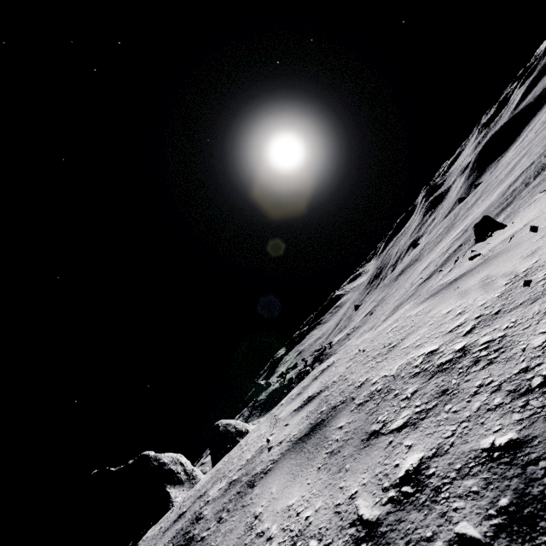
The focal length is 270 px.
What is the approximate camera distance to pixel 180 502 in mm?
4457

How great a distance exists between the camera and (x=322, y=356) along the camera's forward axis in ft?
129

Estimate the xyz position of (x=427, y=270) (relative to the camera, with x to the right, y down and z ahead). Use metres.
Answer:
(14.91, -0.21, 26.28)

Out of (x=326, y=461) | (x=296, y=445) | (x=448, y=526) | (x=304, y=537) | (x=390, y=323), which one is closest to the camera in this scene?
(x=448, y=526)

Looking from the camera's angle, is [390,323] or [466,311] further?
[390,323]

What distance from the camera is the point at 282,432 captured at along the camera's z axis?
320 cm

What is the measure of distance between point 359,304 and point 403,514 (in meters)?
73.5

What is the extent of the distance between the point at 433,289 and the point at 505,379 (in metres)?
3.16

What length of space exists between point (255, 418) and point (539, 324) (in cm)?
4047

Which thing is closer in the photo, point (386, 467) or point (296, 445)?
point (386, 467)

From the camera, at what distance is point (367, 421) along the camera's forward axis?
1794 millimetres

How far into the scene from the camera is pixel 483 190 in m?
33.4

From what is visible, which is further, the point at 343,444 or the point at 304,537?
the point at 343,444

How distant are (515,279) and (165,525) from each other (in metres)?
5.26

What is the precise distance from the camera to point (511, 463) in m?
0.83

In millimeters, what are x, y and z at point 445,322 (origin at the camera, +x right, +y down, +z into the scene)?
(1463, 416, 2312)

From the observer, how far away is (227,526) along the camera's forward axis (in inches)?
83.0

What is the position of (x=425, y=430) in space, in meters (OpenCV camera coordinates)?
(0.70, 0.73, 1.26)

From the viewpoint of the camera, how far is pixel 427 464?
3.54 ft

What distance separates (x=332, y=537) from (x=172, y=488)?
27.9 ft

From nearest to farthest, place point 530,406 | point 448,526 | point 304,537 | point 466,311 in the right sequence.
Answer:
point 448,526 < point 530,406 < point 304,537 < point 466,311

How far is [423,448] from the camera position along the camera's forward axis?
3.85 ft

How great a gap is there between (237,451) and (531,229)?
467cm
